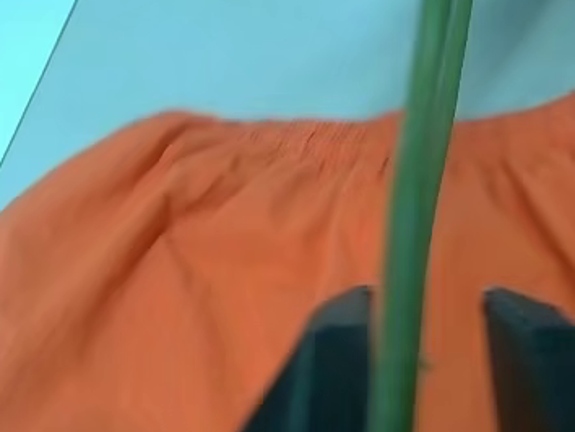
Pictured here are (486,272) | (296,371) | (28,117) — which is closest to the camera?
(296,371)

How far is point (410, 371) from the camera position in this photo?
73mm

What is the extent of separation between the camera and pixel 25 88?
0.439 meters

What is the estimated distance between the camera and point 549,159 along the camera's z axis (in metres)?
0.257

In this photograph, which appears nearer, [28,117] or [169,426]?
[169,426]

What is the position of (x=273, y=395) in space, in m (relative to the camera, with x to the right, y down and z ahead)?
(-0.002, 0.021, 0.073)

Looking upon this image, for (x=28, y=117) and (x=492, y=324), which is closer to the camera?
(x=492, y=324)

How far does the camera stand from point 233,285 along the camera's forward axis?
26.6 cm

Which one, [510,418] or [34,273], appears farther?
[34,273]

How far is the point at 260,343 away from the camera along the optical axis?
0.245 m

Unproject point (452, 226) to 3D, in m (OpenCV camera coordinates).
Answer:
(0.064, 0.004, 0.245)

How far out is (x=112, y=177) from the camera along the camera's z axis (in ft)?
1.011

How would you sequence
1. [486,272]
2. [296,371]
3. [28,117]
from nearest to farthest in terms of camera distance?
[296,371] → [486,272] → [28,117]

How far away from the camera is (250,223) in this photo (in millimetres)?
281

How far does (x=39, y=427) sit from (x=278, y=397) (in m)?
0.209

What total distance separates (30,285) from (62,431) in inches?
2.60

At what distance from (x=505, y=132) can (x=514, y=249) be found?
0.067 meters

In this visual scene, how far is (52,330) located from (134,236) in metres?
0.051

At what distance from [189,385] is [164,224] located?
0.079 metres

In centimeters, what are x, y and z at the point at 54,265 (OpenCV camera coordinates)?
(-9.9, 2.2, 28.6)

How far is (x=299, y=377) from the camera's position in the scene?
0.073 metres

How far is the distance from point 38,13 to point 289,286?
350 millimetres

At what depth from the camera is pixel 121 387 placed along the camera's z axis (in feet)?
0.831
